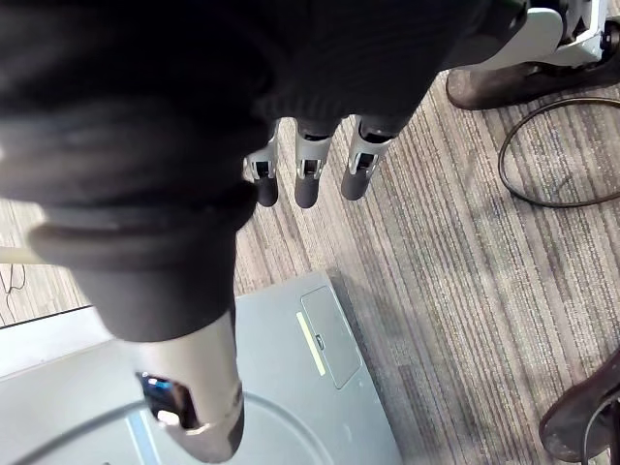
Between point <299, 170> and point <453, 146>, the greater distance from the camera belongs to point <453, 146>.
Measured from the camera, the closer of point <148, 393> and point <508, 229> is point <148, 393>.
Between point <133, 429> and point <336, 277>, the lens is nearest to point <133, 429>.
As the crow flies, point <133, 429> to point <342, 219> is 38.6 centimetres.
